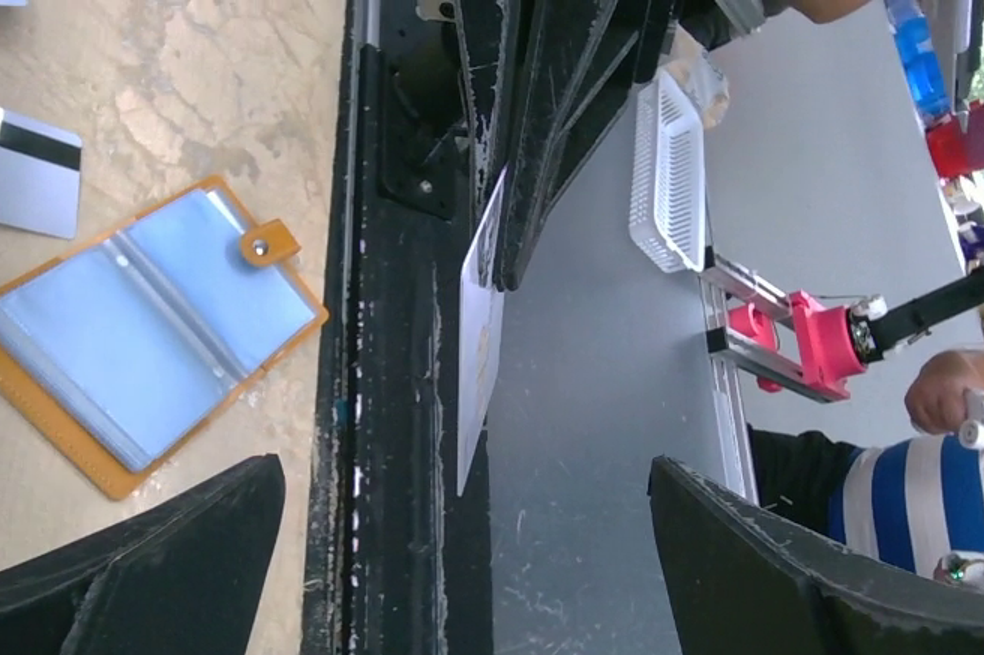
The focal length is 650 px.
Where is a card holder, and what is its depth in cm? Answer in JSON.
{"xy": [128, 337], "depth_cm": 30.4}
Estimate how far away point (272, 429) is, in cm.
36.2
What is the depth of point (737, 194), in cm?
270.8
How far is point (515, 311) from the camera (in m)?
0.539
